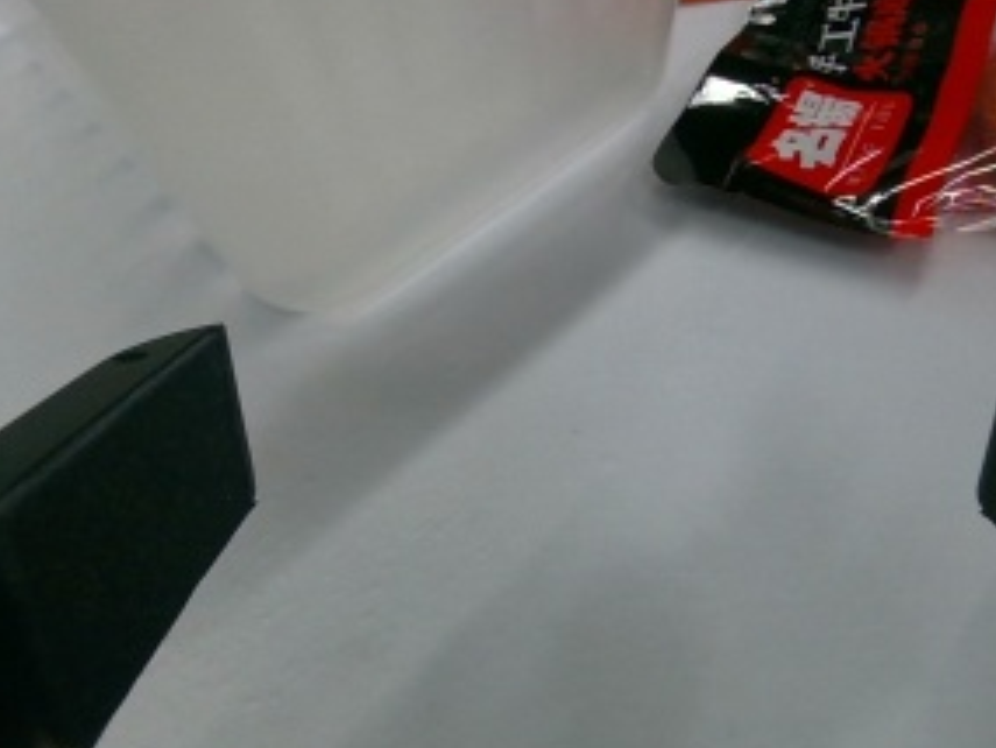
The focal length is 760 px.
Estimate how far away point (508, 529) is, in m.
0.149
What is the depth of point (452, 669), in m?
0.135
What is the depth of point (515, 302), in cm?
18.0
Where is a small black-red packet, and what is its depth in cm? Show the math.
Position in the image: (823, 120)
Opposite edges: (729, 49), (970, 109)
Apparent size = sqrt((970 - 729)^2 + (109 - 49)^2) = 248 px
Actual size: about 6.5 cm
Depth = focal length * actual size / apparent size = 760 * 6.5 / 248 = 19.9 cm
